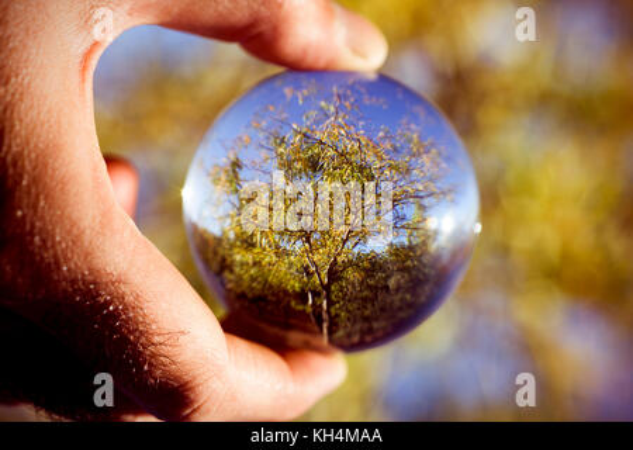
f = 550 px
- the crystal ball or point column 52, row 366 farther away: point column 52, row 366
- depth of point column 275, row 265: 11.0 centimetres
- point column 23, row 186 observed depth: 9.3 centimetres
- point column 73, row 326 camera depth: 10.3 centimetres
